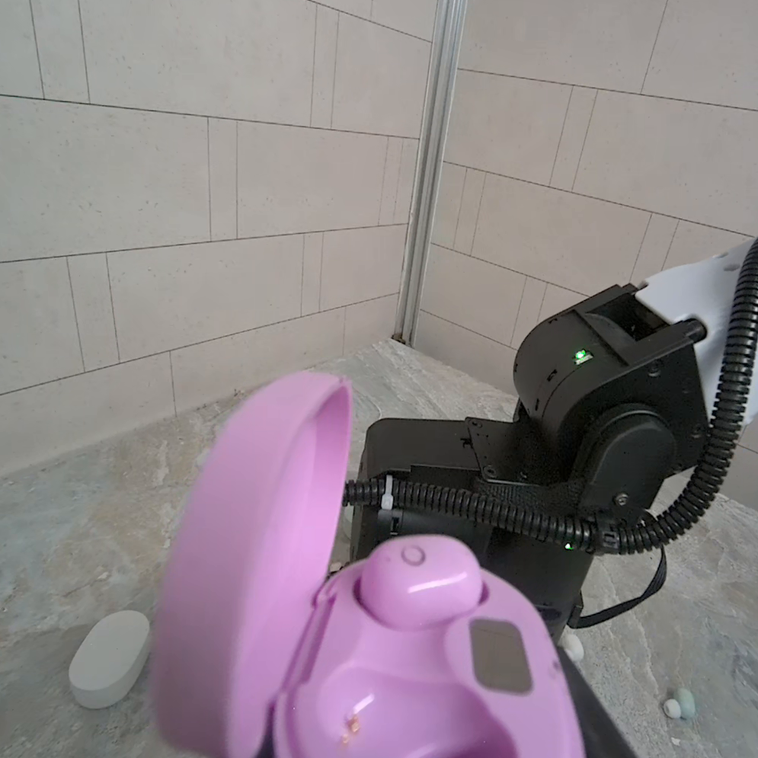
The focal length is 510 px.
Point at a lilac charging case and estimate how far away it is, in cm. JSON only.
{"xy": [397, 666], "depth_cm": 7.1}
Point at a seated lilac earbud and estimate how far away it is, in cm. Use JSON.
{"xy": [422, 584], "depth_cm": 8.1}
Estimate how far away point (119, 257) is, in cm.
55.6
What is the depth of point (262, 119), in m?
0.626
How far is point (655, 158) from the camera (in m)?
0.688
